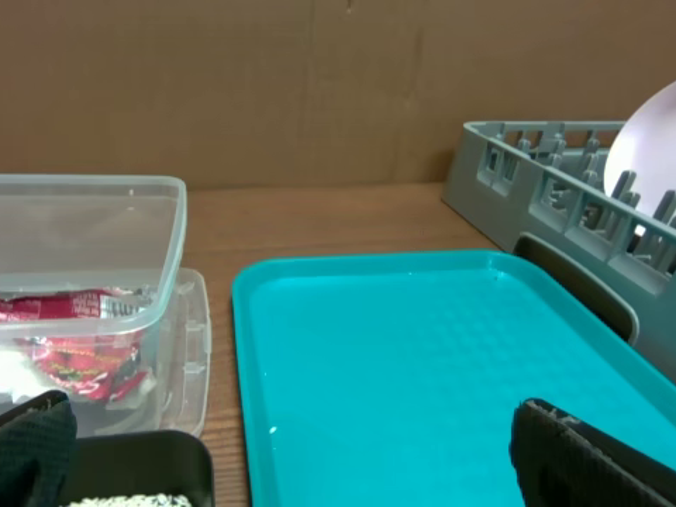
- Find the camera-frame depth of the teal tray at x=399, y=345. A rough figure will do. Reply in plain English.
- 360 millimeters, roughly.
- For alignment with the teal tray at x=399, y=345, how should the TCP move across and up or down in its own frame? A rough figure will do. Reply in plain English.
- Shift 81 millimeters to the right and 150 millimeters down.
